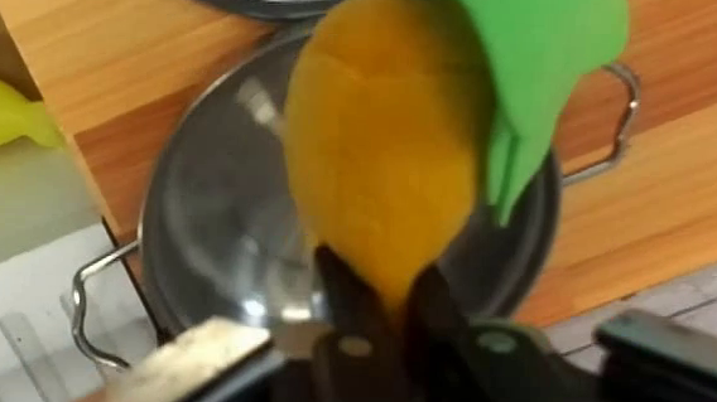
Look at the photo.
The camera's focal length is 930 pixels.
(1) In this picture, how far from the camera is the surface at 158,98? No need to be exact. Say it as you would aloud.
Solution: Nine inches.
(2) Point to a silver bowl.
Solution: 212,188
